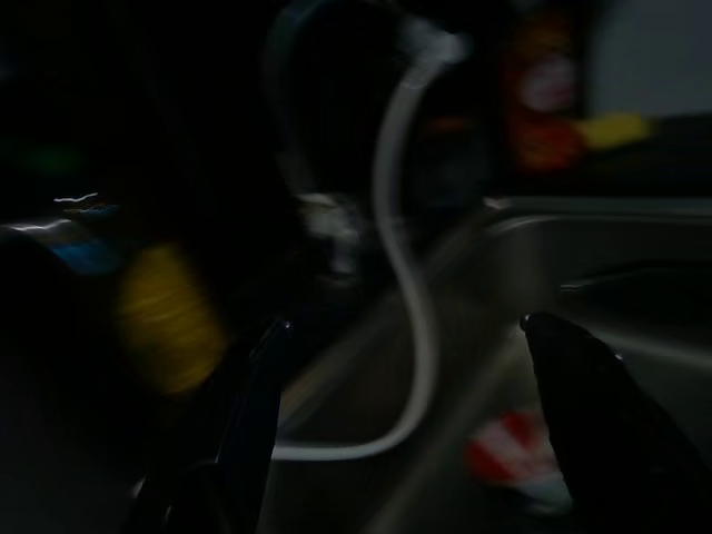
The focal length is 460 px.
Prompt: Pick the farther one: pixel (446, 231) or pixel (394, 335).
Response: pixel (446, 231)

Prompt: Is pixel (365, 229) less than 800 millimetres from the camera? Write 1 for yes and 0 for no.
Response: 1

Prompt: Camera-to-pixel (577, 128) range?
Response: about 631 millimetres

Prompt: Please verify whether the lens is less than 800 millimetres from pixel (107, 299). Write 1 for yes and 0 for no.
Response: 1

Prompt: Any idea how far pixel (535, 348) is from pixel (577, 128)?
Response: about 630 millimetres

